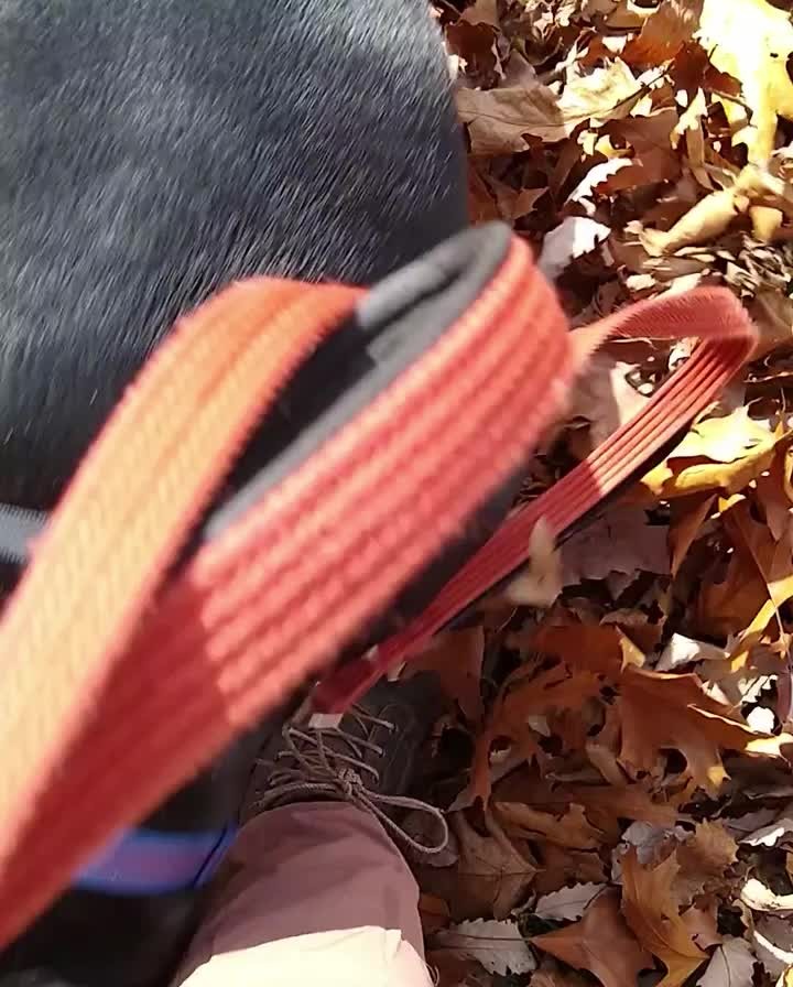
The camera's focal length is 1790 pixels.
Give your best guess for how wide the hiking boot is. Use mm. 106
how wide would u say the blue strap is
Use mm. 29
